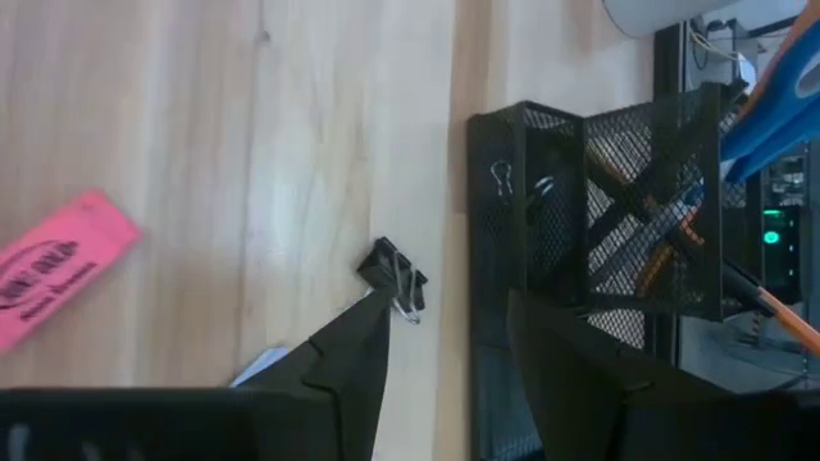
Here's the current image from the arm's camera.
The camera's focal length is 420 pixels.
Input: A lid slides in horizontally and hides the pink eraser located at 58,272 only after hiding the small black clip located at 393,277. From which side of the image does it enter: right or left?
Output: right
Input: If I tell someone to run a cable straight from the camera to one object, which needs less cable, the pink eraser located at 58,272 or the small black clip located at 393,277?
Output: the pink eraser
Input: Which side of the pink eraser located at 58,272 do I nudge, left or right, so it ends up closer to the middle of the image?
Output: left
Input: If the orange pencil located at 666,246 drifted to the left in the image, would it gain clearance from the small black clip located at 393,277?
Output: no
Input: If a depth map placed the pink eraser located at 58,272 at the distance where the orange pencil located at 666,246 really is, would the mapped distance for the pink eraser located at 58,272 be too low or too high?
Output: too high
